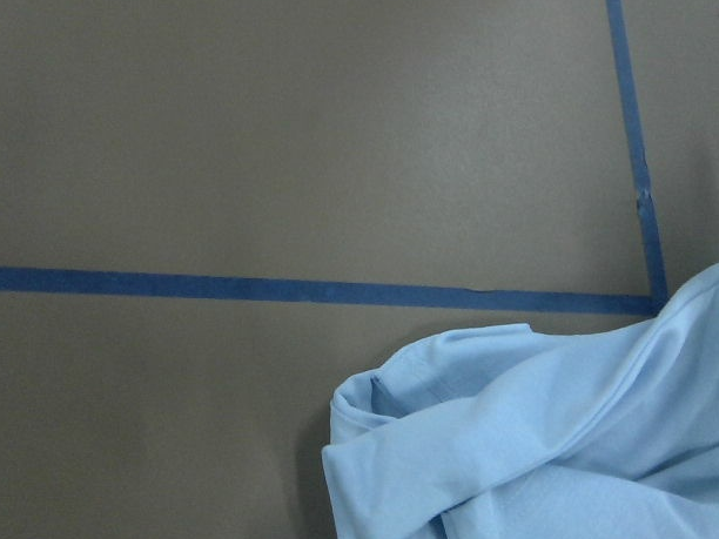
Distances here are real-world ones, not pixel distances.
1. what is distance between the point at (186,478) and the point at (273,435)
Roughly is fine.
Around 4 cm.
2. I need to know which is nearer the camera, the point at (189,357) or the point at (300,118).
It's the point at (189,357).
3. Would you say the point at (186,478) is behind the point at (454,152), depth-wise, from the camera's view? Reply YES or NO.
NO
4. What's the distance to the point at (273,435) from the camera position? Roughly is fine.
The camera is 22 cm from the point at (273,435).
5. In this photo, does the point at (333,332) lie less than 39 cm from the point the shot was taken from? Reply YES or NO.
YES
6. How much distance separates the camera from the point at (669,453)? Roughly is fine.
Depth: 24 cm.
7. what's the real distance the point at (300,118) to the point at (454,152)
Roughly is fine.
Roughly 8 cm.
